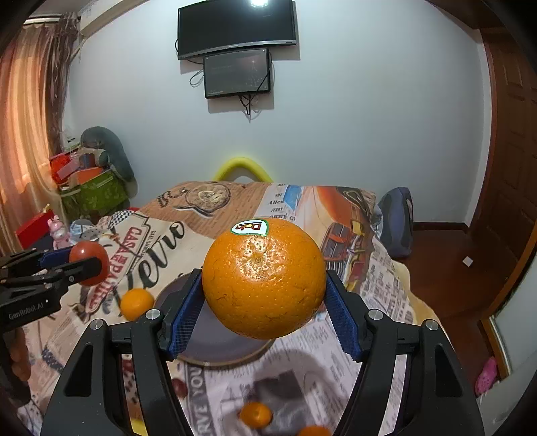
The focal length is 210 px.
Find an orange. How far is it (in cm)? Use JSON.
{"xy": [263, 285], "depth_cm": 8.5}
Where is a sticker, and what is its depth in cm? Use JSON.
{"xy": [252, 226], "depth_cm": 10.3}
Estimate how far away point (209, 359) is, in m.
0.207
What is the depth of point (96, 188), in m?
1.127
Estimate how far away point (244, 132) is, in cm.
121.6
